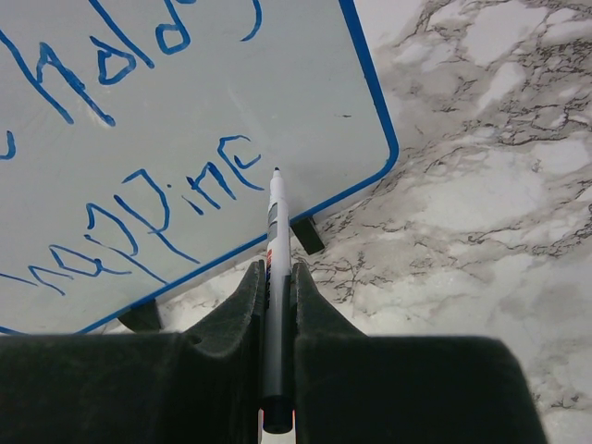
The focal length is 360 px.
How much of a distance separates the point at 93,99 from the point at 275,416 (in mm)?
143

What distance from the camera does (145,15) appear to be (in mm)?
133

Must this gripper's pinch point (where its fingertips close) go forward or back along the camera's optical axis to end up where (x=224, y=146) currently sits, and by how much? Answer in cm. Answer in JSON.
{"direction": "forward", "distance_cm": 3.2}

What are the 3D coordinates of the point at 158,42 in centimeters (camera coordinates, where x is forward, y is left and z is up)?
(14.1, 5.5, 7.2)

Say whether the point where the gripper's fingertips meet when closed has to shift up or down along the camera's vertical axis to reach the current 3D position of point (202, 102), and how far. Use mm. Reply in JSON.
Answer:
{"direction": "up", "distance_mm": 74}

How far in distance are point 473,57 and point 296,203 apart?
17.0cm

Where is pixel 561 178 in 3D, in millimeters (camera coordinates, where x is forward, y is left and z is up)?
(224, -164, 29)

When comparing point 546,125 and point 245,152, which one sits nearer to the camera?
point 245,152

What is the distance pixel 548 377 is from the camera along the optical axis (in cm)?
20.3

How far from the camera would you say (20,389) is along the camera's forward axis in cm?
3.2

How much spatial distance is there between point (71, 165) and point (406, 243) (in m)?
0.20

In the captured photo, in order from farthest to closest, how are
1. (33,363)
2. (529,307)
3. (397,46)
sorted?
(397,46) > (529,307) > (33,363)

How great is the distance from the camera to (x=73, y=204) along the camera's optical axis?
18.8cm

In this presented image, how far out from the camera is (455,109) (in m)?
0.25

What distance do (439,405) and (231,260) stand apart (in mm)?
253

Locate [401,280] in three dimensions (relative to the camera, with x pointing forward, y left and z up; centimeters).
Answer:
(23.8, -6.8, -3.7)

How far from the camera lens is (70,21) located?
5.08 inches

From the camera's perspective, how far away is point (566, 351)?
8.01 inches

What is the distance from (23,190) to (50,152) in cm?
3.0

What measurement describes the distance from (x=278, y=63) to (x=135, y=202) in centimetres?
10.6

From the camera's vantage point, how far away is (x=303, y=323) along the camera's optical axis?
0.285 feet

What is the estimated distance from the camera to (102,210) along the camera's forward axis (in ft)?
0.64

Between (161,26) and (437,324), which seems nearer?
(161,26)

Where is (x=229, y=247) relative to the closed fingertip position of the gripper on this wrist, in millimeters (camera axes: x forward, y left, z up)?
(88, 39, 5)

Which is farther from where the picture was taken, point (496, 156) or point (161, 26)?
point (496, 156)

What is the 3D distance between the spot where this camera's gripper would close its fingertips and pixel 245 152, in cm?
7.1

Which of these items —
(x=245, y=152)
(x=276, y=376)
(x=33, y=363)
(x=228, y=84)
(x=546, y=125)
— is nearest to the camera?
(x=33, y=363)
